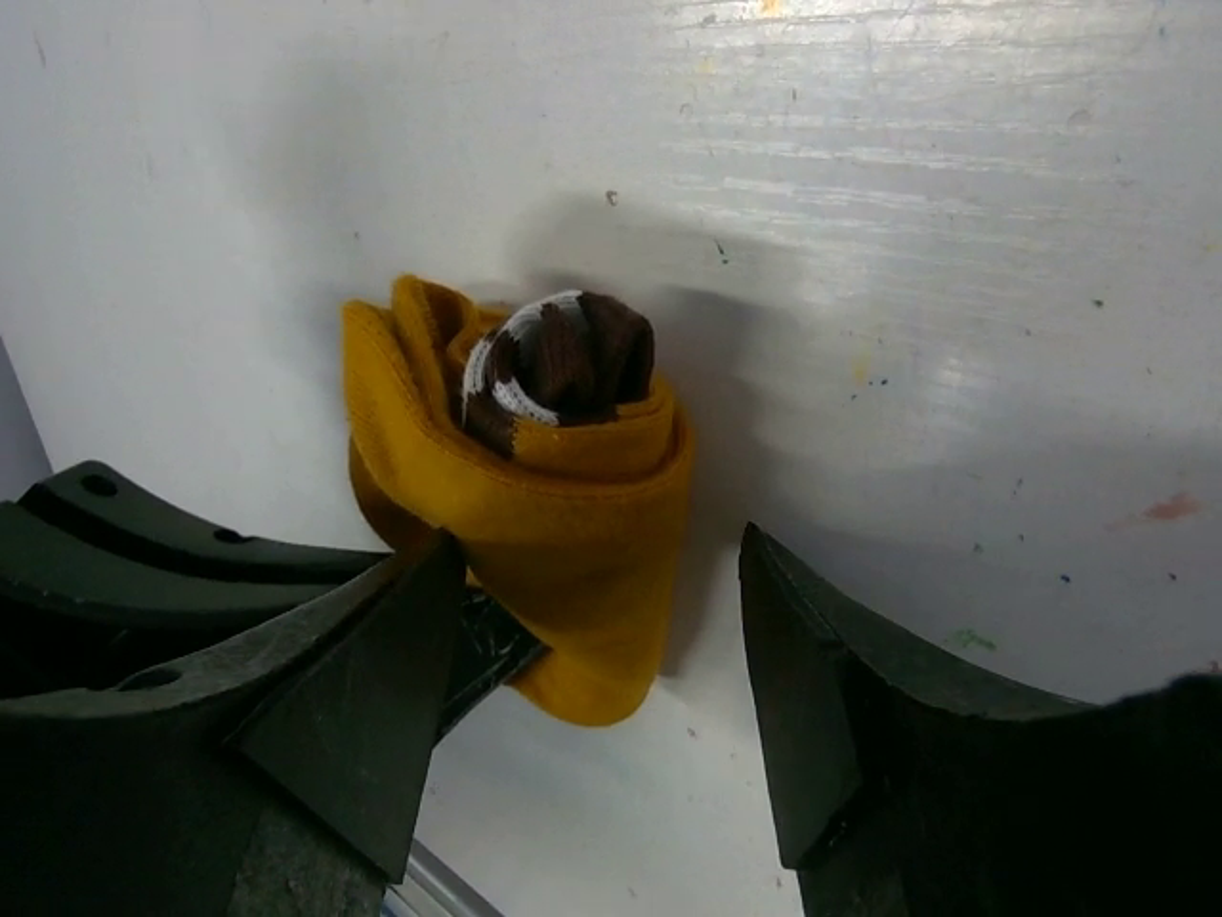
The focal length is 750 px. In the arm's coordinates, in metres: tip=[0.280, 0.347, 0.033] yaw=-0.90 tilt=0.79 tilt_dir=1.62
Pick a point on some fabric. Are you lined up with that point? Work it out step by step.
Fabric: pixel (527, 434)
Spot straight below the gripper: (662, 508)
Offset right in the picture ≈ 0.004 m
Offset up in the picture ≈ 0.033 m
Picture right, in the arm's axes = (cos(yaw), sin(yaw)) = (cos(-0.90), sin(-0.90)) = (0.622, -0.783)
Picture up, in the arm's axes = (-sin(yaw), cos(yaw)) = (0.783, 0.622)
Move = offset right × picture right + offset up × picture up = 0.004 × (0.622, -0.783) + 0.033 × (0.783, 0.622) = (0.028, 0.017) m
Target = tip + move = (0.280, 0.347) + (0.028, 0.017) = (0.308, 0.364) m
Distance to move = √(0.028² + 0.017²) = 0.033 m
Lined up (within 0.02 m)? 0.033 ≥ 0.02, so no
